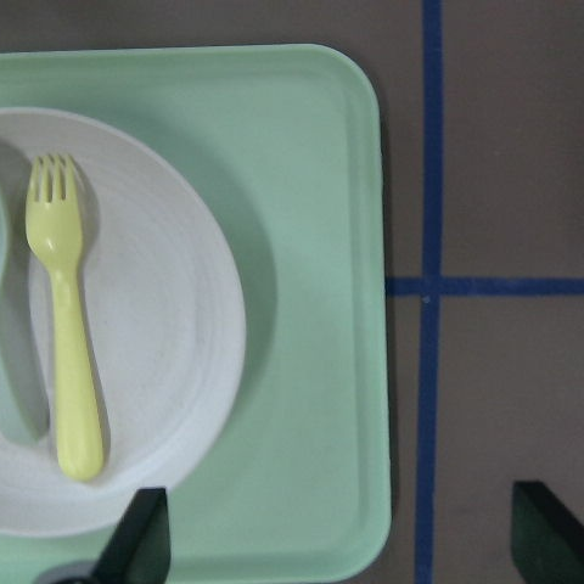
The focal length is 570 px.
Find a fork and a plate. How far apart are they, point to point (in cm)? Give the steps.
Fork: at (52, 215), depth ≈ 26.5 cm
Plate: at (163, 298), depth ≈ 28.3 cm
Offset across the image ≈ 6.2 cm
Depth offset = 28.3 - 26.5 = 1.8 cm
Distance = sqrt(offset across the image^2 + depth offset^2) = sqrt(6.2^2 + 1.8^2) = 6.5 cm
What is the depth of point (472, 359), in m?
0.291
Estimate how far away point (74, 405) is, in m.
0.279
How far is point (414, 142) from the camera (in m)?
0.281
